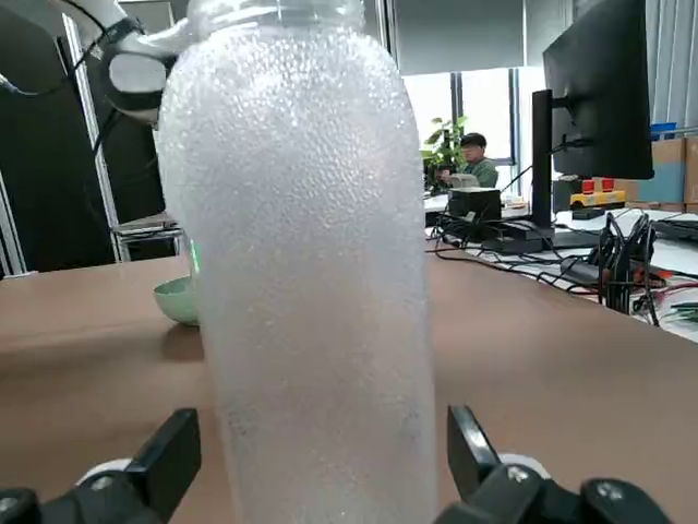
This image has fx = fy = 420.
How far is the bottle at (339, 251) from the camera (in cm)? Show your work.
Real size ≈ 7.5 cm
Opposite edges: (196, 297), (423, 225)
Size in the image = √((423 - 196)² + (297 - 225)²) = 238 px
Distance from the camera = focal length · real size / size in the image = 420 · 7.5 / 238 = 13.2 cm
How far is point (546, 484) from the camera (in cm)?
9.4
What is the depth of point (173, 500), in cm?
11.9
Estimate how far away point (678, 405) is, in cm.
30.8
